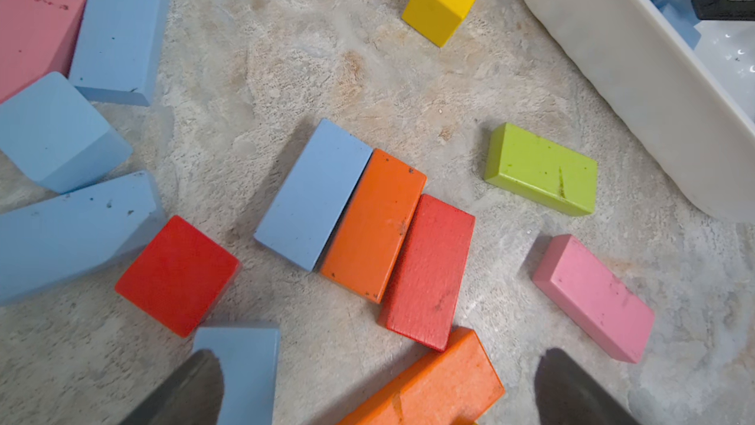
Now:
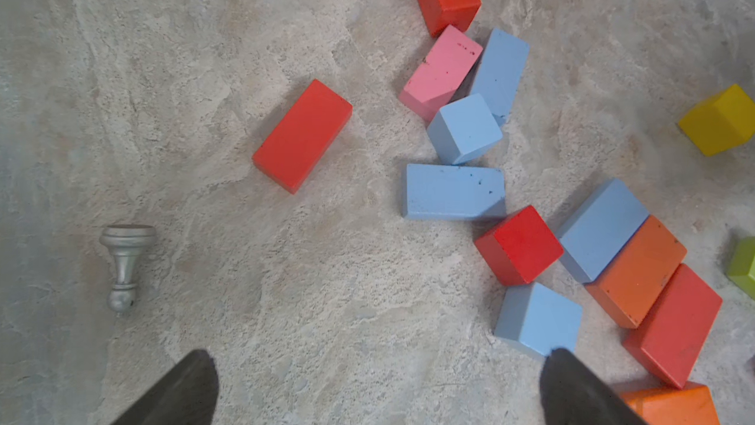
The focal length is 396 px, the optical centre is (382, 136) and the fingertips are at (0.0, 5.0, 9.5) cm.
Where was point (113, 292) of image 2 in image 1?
out of view
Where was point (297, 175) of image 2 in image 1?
out of view
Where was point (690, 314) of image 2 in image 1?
[440, 252]
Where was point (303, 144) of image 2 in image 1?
out of view
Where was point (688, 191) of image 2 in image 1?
[427, 97]
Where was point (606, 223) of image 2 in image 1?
[317, 184]
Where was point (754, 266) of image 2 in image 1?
[502, 161]
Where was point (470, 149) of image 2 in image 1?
[52, 167]
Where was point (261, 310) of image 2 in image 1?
out of view
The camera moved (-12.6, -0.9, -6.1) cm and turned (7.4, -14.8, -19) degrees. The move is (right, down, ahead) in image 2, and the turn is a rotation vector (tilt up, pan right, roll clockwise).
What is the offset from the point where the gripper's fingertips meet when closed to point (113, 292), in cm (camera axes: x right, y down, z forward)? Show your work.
Match in image 1: out of view, so can't triangulate
Estimated depth ≈ 19.2 cm
Right of the camera ≈ -13.0 cm
Down from the camera ≈ 7.0 cm
Offset = (right, down, depth) − fingertips = (-13.0, 7.0, 19.2) − (0.0, 5.0, 9.5) = (-13.0, 2.0, 9.7) cm
Between the fingers? no
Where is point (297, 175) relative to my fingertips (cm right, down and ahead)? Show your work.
Match in image 1: out of view, so can't triangulate
Estimated depth ≈ 21.8 cm
Right of the camera = (x − centre x) × depth / focal length = (297 − 382) × 21.8 / 396 = -4.7 cm
Down from the camera = (y − centre y) × depth / focal length = (175 − 136) × 21.8 / 396 = 2.1 cm
Offset = (right, down, depth) − fingertips = (-4.7, 2.1, 21.8) − (0.0, 5.0, 9.5) = (-4.7, -2.9, 12.3) cm
Between the fingers? no
